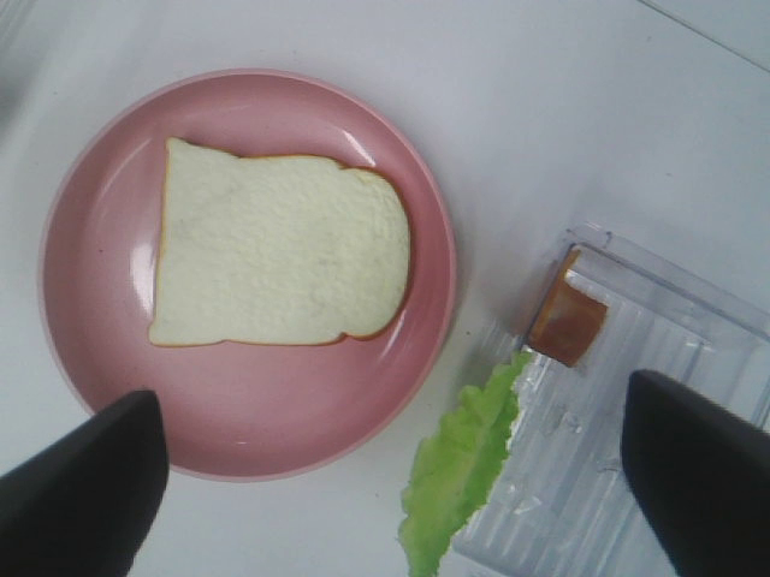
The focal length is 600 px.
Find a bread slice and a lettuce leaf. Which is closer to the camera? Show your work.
Bread slice: pixel (284, 249), depth ~ 30.8 cm
Lettuce leaf: pixel (458, 462), depth ~ 27.3 cm
Comparison: 27.3 < 30.8
Closer: lettuce leaf
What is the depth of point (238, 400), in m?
0.33
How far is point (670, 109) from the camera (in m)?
0.36
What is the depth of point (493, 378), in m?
0.27
